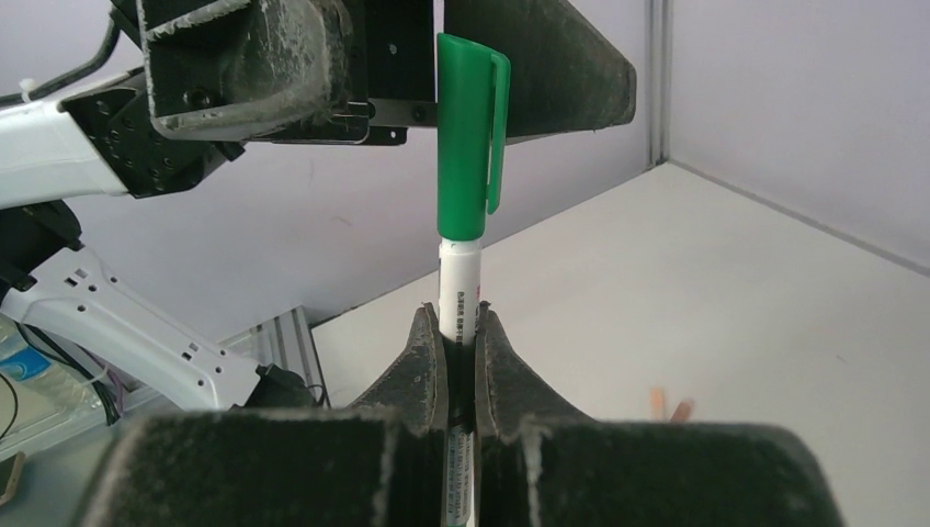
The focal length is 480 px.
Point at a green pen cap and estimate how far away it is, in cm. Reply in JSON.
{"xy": [473, 68], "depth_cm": 9.0}
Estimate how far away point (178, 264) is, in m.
0.67
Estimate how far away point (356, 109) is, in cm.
14.4
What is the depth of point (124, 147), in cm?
24.2
